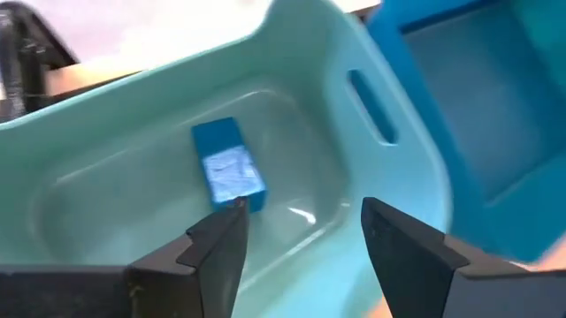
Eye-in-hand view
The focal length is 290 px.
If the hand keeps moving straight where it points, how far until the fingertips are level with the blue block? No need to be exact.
About 0.06 meters.

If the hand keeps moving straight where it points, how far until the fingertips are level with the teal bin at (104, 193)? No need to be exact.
About 0.05 meters.

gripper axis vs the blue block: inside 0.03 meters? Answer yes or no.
No.

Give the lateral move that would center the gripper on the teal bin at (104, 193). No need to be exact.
Left: 0.12 meters.

